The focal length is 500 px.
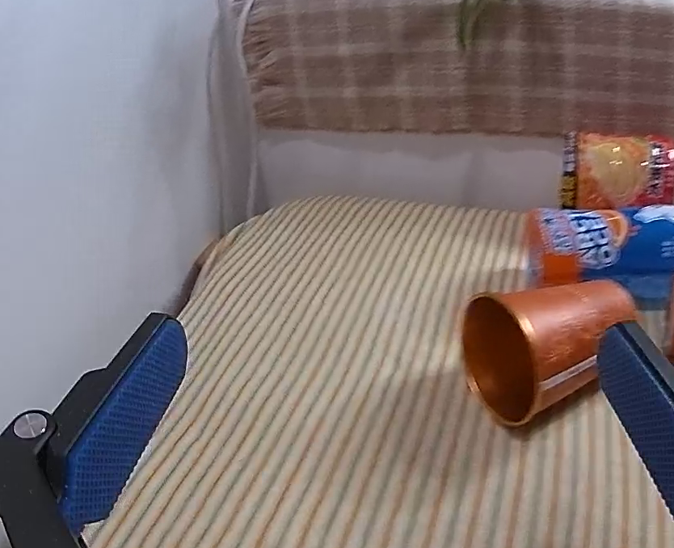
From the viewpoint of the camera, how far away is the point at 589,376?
0.235m

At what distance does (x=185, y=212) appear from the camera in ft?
1.411

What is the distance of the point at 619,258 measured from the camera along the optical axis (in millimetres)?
274

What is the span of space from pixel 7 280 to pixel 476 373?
0.931 feet

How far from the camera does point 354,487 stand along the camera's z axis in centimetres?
23.4

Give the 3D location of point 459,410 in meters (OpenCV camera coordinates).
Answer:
(0.065, 0.077, 0.263)

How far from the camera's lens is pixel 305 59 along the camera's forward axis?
1.374ft

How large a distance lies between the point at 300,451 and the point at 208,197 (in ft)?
0.931

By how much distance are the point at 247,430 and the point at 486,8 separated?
35.1cm

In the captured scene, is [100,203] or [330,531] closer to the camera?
[330,531]

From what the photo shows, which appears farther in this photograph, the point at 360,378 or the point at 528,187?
the point at 528,187

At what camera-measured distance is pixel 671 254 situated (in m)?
0.262

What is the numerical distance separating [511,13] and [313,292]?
269mm

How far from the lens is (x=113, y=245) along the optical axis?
0.349m

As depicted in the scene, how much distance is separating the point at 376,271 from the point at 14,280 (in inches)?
10.07

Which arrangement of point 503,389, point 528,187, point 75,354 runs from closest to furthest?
1. point 503,389
2. point 75,354
3. point 528,187

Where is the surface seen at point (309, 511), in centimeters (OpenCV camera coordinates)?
(-1.6, 11.8, 22.6)

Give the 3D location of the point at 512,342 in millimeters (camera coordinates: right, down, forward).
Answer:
(100, 42, 274)

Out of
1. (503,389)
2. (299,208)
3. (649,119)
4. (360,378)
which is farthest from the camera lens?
(299,208)

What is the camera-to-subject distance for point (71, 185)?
0.299 meters

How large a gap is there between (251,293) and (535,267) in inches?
7.97

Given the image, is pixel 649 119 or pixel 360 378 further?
pixel 649 119

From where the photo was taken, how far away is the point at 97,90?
0.304 m
